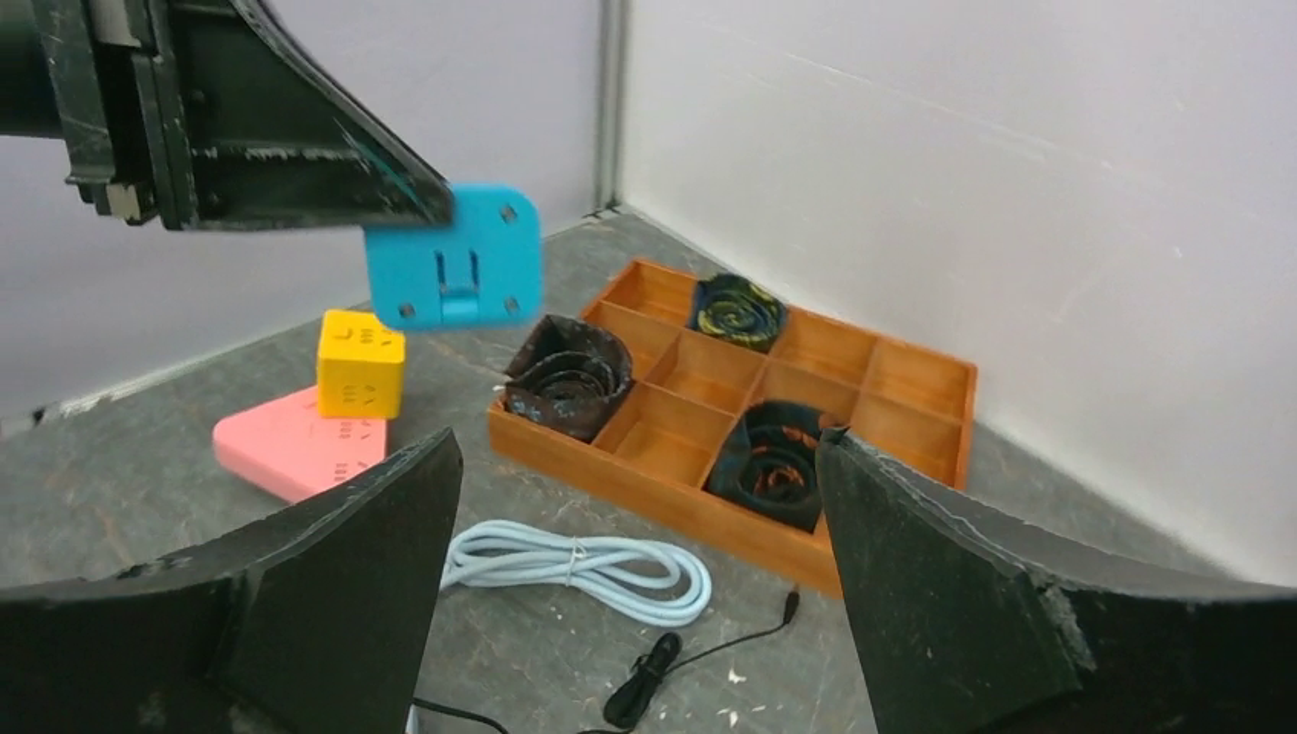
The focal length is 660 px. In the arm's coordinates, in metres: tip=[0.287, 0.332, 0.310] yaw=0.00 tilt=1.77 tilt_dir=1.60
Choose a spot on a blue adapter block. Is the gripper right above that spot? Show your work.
Blue adapter block: at (456, 276)
Where the gripper would land: below the picture
Offset right in the picture ≈ -0.068 m
Offset up in the picture ≈ 0.112 m
Picture right, in the arm's axes = (cos(yaw), sin(yaw)) = (cos(0.00), sin(0.00)) = (1.000, 0.000)
Picture up, in the arm's axes = (-sin(yaw), cos(yaw)) = (0.000, 1.000)
Move = offset right × picture right + offset up × picture up = -0.068 × (1.000, 0.000) + 0.112 × (0.000, 1.000) = (-0.068, 0.112) m
New position = tip + move = (0.287, 0.332) + (-0.068, 0.112) = (0.219, 0.444) m
Length of the move = √((-0.068)² + 0.112²) = 0.131 m
Lined up (within 0.02 m)? 0.131 ≥ 0.02, so no
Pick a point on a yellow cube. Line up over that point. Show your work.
Yellow cube: at (363, 347)
Where the gripper would land: below the picture
Offset right in the picture ≈ -0.185 m
Offset up in the picture ≈ 0.276 m
Picture right, in the arm's axes = (cos(yaw), sin(yaw)) = (cos(0.00), sin(0.00)) = (1.000, 0.000)
Picture up, in the arm's axes = (-sin(yaw), cos(yaw)) = (0.000, 1.000)
Move = offset right × picture right + offset up × picture up = -0.185 × (1.000, 0.000) + 0.276 × (0.000, 1.000) = (-0.185, 0.276) m
New position = tip + move = (0.287, 0.332) + (-0.185, 0.276) = (0.102, 0.608) m
Length of the move = √((-0.185)² + 0.276²) = 0.332 m
Lined up before the move (within 0.02 m)? 0.332 ≥ 0.02, so no
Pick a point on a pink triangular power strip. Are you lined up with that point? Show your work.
Pink triangular power strip: at (289, 450)
Where the gripper would land: below the picture
Offset right in the picture ≈ -0.227 m
Offset up in the picture ≈ 0.220 m
Picture right, in the arm's axes = (cos(yaw), sin(yaw)) = (cos(0.00), sin(0.00)) = (1.000, 0.000)
Picture up, in the arm's axes = (-sin(yaw), cos(yaw)) = (0.000, 1.000)
Move = offset right × picture right + offset up × picture up = -0.227 × (1.000, 0.000) + 0.220 × (0.000, 1.000) = (-0.227, 0.220) m
New position = tip + move = (0.287, 0.332) + (-0.227, 0.220) = (0.060, 0.552) m
Length of the move = √((-0.227)² + 0.220²) = 0.316 m
Lined up (within 0.02 m)? 0.316 ≥ 0.02, so no
